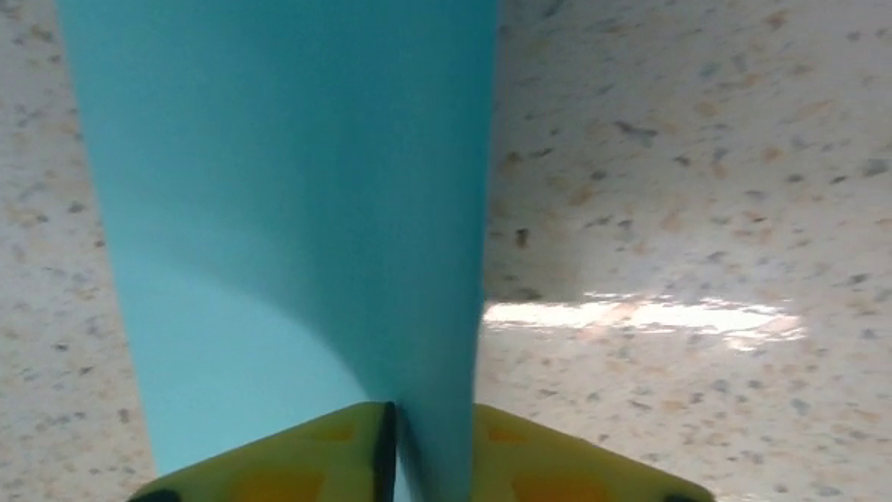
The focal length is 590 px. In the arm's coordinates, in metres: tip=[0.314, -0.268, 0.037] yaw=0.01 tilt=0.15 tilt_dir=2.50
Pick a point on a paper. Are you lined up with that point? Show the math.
Paper: pixel (278, 188)
Going straight down, the gripper lands at: (420, 430)
Offset right in the image ~ -0.029 m
Offset up in the image ~ 0.031 m
Image right, in the arm's axes = (cos(yaw), sin(yaw)) = (cos(0.01), sin(0.01)) = (1.000, 0.010)
Image up, in the arm's axes = (-sin(yaw), cos(yaw)) = (-0.010, 1.000)
Move = offset right * image right + offset up * image up = -0.029 * (1.000, 0.010) + 0.031 * (-0.010, 1.000) = (-0.029, 0.031) m
Goal = tip + move = (0.314, -0.268) + (-0.029, 0.031) = (0.285, -0.237) m
Distance to move = sqrt((-0.029)**2 + 0.031**2) = 0.042 m
Lined up (within 0.02 m)? 0.042 >= 0.02, so no
